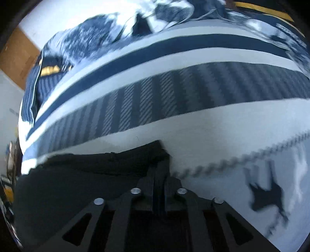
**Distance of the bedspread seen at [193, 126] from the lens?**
0.13 meters

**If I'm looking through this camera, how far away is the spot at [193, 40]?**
0.21 meters

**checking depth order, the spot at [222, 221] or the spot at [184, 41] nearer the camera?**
The spot at [222, 221]

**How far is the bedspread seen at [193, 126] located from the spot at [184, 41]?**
0.24 meters

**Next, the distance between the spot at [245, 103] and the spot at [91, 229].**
0.20 meters

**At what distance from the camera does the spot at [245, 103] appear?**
0.12 meters

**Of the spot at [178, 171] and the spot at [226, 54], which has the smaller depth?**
The spot at [178, 171]

